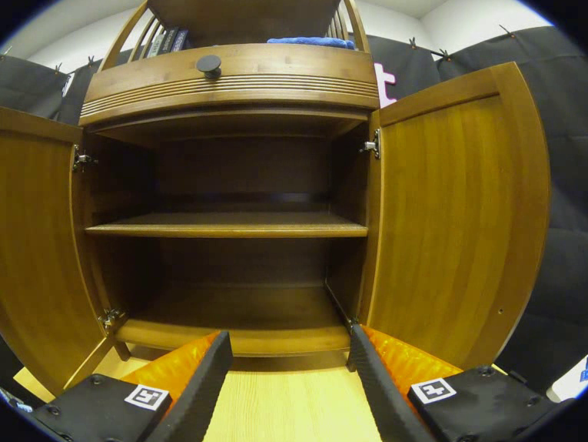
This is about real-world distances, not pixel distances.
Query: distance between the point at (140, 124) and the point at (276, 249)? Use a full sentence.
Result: From the point at (140, 124) to the point at (276, 249) it is 0.596 metres.
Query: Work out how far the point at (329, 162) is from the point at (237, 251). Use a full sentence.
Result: The estimated distance from the point at (237, 251) to the point at (329, 162) is 0.446 metres.
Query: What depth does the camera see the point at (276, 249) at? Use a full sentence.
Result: Relative to the camera, the point at (276, 249) sits at a depth of 0.816 metres.
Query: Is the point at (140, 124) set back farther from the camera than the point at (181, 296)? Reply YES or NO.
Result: NO
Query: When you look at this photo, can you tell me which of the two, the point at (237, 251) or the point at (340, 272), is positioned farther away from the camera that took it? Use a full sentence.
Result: Comparing how far the point at (237, 251) and the point at (340, 272) are from the camera, the farther is the point at (237, 251).
